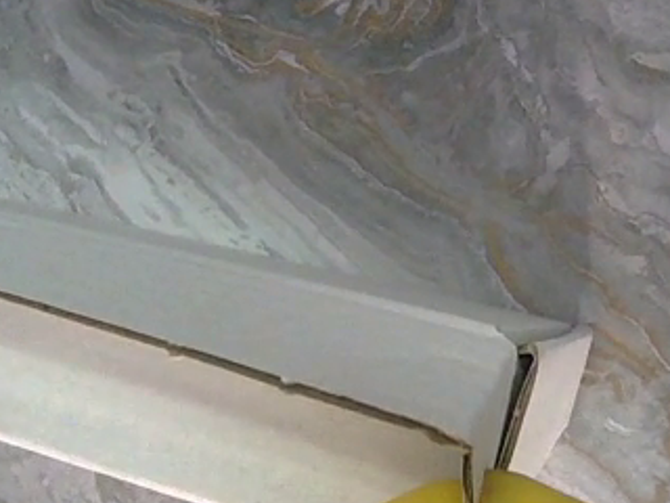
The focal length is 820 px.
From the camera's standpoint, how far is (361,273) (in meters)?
0.24

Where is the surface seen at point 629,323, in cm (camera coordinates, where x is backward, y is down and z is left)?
(-21.3, 2.0, -7.9)

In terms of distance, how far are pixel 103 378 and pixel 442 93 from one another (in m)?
0.15

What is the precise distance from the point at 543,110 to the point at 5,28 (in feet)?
0.59

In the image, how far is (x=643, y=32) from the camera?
0.680ft

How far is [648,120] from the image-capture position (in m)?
0.21

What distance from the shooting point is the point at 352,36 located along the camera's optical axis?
0.781 feet

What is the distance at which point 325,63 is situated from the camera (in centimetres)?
24.2

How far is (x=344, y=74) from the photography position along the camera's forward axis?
0.786ft

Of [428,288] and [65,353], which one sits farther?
[428,288]

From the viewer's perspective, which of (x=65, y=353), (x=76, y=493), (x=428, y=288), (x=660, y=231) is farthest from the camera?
(x=76, y=493)

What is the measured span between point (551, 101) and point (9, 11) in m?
0.18

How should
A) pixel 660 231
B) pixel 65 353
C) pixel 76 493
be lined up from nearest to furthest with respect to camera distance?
pixel 65 353, pixel 660 231, pixel 76 493

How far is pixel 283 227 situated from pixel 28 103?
0.322ft

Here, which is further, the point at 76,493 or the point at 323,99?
the point at 76,493

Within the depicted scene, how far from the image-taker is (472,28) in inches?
8.85

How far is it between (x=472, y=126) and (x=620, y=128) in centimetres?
4.1

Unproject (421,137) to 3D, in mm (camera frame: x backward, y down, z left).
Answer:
(-232, -33, -25)

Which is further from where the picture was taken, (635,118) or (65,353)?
(635,118)

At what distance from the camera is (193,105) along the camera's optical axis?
0.26 metres

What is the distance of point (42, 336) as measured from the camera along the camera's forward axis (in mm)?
109

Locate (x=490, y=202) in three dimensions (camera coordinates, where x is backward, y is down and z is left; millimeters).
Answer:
(-226, -14, -44)

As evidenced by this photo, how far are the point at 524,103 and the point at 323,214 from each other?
67 mm
